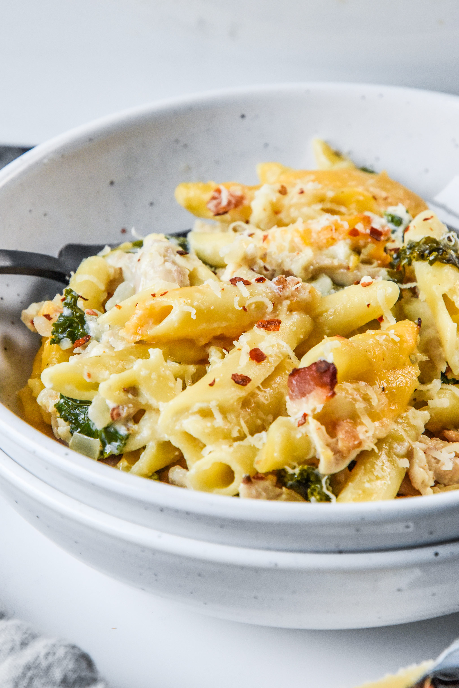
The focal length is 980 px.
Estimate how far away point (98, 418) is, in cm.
23.8
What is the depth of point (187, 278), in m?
0.271
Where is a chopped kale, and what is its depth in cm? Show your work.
Location: (89, 428)
Edge pixels: (58, 401), (122, 449)
Size in pixels = sqrt((122 - 58)^2 + (449 - 401)^2) = 80 px
Real size ≈ 2.0 cm
Depth = focal length * real size / size in pixels = 980 * 2.0 / 80 = 24.5 cm
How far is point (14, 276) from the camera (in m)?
0.296
